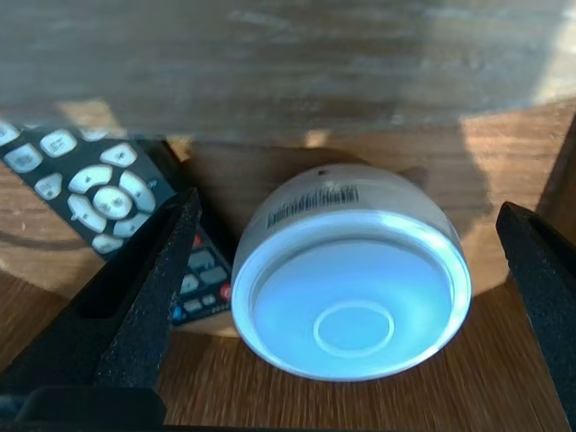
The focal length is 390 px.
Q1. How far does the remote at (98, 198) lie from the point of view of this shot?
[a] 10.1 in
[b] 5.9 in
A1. [b] 5.9 in

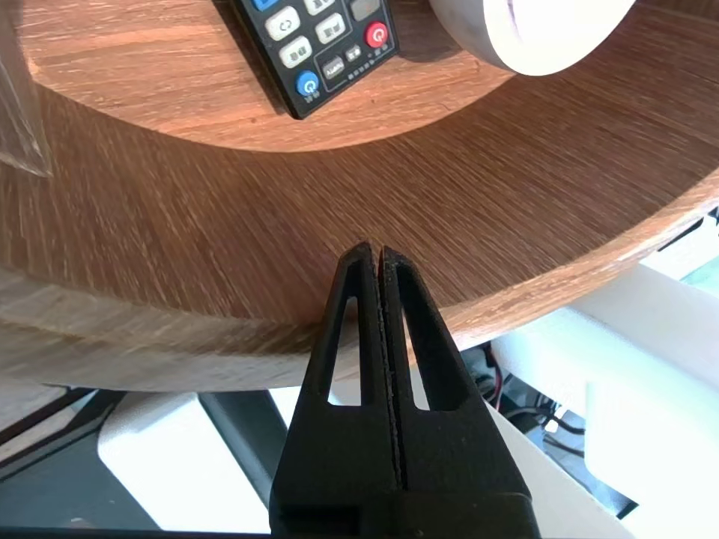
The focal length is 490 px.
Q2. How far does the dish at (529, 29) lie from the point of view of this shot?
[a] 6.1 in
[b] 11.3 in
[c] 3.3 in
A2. [a] 6.1 in

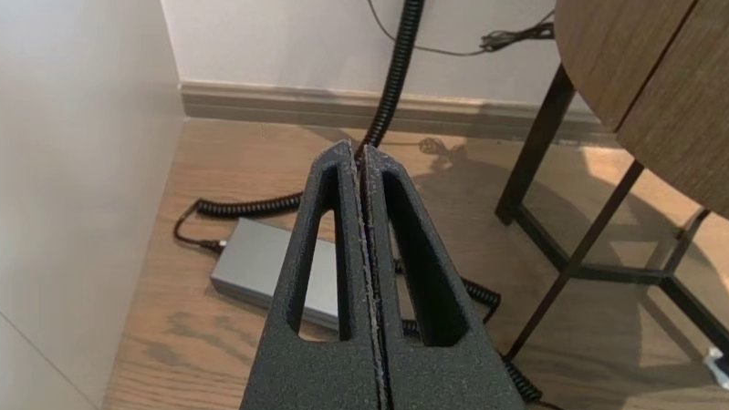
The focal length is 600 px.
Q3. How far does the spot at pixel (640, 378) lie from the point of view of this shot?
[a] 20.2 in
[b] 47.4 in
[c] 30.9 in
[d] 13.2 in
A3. [c] 30.9 in

